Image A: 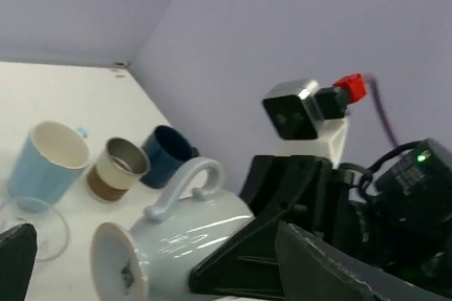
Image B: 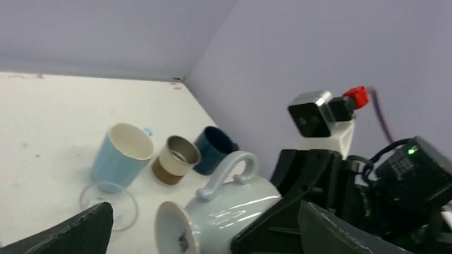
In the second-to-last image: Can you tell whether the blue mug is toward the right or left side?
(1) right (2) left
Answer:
2
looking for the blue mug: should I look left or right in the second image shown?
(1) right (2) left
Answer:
2
